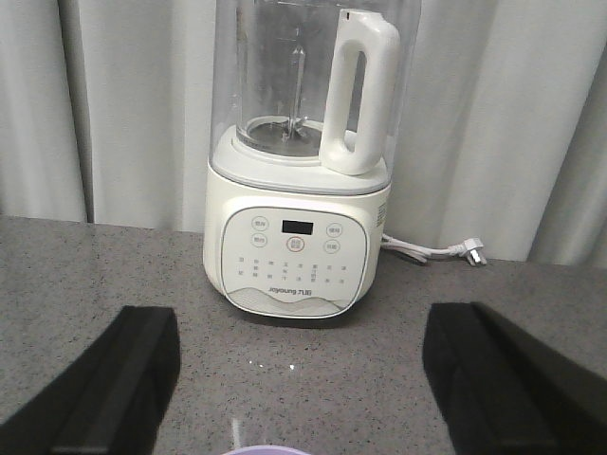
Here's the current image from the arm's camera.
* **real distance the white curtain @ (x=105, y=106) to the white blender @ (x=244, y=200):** 26.7 cm
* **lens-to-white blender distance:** 45.4 cm
